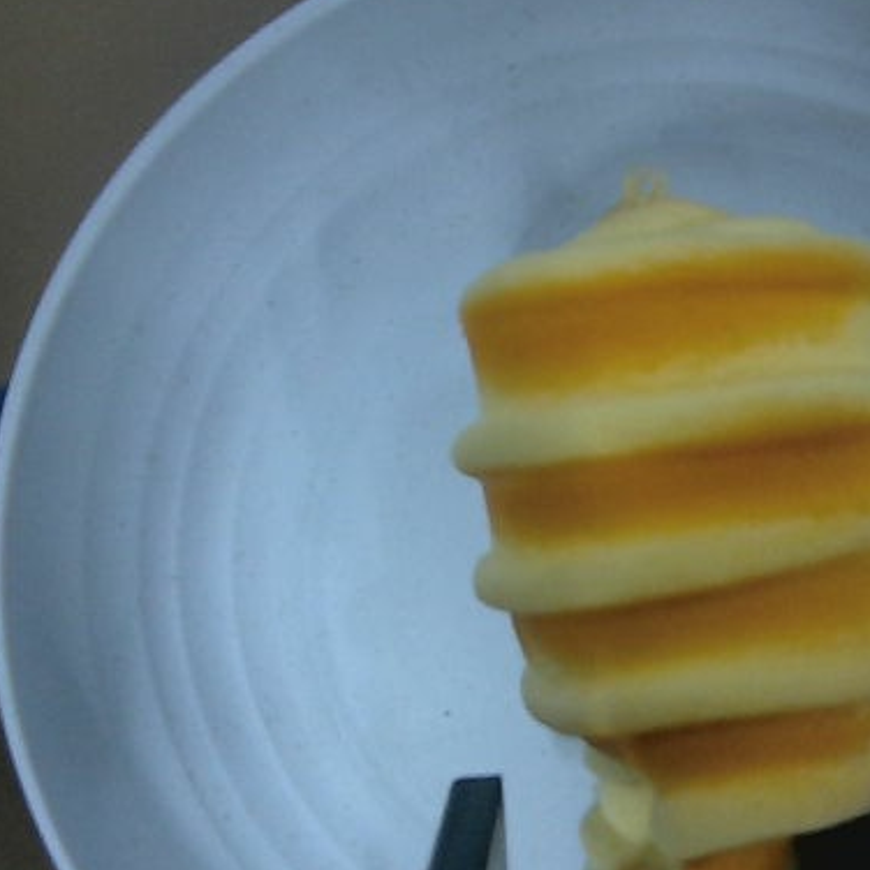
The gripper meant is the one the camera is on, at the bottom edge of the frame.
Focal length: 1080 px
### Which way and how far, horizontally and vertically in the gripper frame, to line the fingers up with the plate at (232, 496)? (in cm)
6.9cm left and 4.8cm up

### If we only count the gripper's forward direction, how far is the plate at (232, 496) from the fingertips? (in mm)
20mm

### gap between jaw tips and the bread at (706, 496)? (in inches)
2.6in

